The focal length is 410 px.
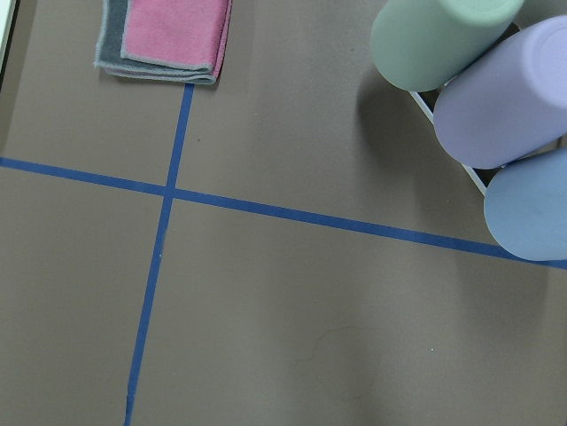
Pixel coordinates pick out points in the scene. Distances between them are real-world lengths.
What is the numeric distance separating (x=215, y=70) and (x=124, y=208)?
0.557ft

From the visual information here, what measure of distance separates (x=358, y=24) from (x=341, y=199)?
17.0 cm

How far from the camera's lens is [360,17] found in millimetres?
396

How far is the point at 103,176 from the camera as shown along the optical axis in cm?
43.0

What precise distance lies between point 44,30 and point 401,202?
1.380 ft

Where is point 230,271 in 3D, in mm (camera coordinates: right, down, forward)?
(-52, 59, 406)

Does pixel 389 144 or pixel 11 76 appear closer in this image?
pixel 389 144

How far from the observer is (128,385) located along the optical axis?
41.9 centimetres

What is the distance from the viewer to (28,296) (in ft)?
1.430

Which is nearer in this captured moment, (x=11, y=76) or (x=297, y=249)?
(x=297, y=249)

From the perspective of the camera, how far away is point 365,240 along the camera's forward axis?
0.388 m

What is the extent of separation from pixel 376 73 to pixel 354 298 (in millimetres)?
216

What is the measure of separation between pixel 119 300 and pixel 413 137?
335 mm

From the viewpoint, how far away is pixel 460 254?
37.6 centimetres

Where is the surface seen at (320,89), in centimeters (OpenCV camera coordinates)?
(3.6, -11.9, 39.9)

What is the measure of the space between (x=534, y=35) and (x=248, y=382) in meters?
0.363

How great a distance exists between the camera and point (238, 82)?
410 millimetres

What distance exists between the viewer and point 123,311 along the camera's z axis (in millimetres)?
420

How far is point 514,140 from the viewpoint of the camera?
266 millimetres

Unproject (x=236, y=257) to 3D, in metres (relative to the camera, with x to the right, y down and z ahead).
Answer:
(-0.047, 0.046, 0.405)

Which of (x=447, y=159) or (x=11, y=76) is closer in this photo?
(x=447, y=159)
